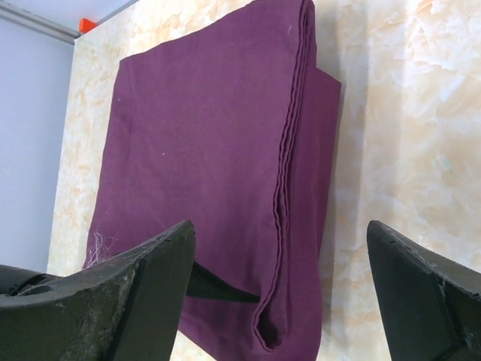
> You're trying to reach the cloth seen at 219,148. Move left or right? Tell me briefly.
Left, as far as I can tell.
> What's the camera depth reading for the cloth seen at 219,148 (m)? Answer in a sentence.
I'd say 0.344 m.
